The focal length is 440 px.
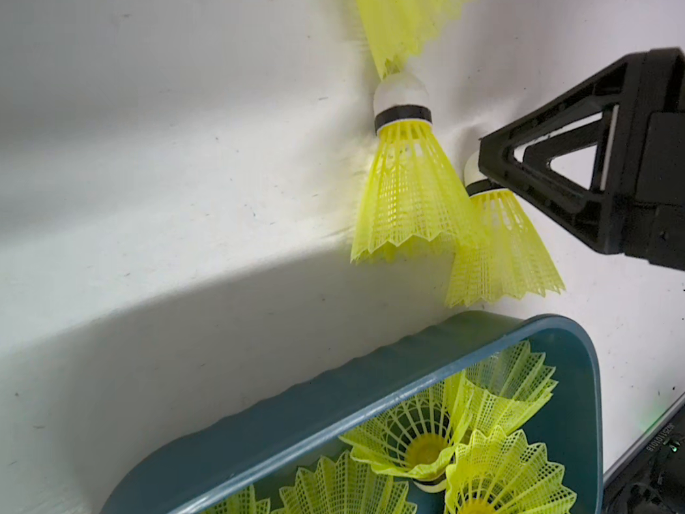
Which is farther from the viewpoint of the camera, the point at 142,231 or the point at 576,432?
the point at 576,432

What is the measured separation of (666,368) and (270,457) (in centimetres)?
40.3

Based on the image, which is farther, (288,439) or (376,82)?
(376,82)

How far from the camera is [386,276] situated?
8.82 inches

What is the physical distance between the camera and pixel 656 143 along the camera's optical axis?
13.3 cm

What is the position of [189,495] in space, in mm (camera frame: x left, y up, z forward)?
(43, -66, 135)

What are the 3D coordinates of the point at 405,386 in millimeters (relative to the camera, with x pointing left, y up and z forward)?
(-24, -45, 159)

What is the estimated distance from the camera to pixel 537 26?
0.245m

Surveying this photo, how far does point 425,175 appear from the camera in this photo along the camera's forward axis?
7.15 inches

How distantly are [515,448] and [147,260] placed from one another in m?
0.188

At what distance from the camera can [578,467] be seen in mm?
233

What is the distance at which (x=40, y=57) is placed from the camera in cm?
16.2

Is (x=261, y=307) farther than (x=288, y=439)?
Yes

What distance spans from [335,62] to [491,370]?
0.501ft

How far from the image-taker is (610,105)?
157 millimetres

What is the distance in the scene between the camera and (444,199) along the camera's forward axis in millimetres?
182

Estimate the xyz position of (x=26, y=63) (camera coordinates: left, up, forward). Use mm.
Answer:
(95, 56, 161)

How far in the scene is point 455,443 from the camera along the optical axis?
199 millimetres

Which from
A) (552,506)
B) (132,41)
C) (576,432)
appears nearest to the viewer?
(132,41)

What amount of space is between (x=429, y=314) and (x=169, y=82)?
0.155m

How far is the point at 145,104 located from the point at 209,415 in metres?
0.116

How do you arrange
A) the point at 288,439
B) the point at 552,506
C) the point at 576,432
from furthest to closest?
the point at 576,432 → the point at 552,506 → the point at 288,439

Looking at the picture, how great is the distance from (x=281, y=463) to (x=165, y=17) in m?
0.149
